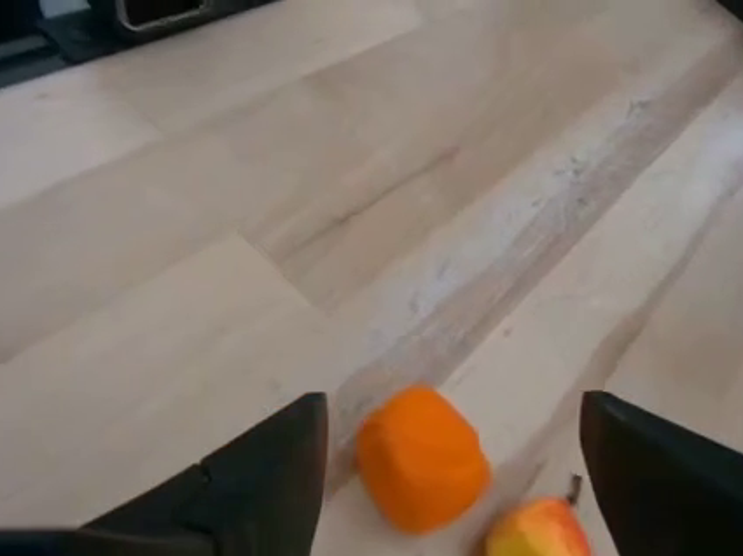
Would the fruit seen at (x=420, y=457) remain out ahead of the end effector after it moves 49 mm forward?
no
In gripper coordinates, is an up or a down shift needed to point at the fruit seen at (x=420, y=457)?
down
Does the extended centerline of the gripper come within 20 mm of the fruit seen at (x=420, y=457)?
no
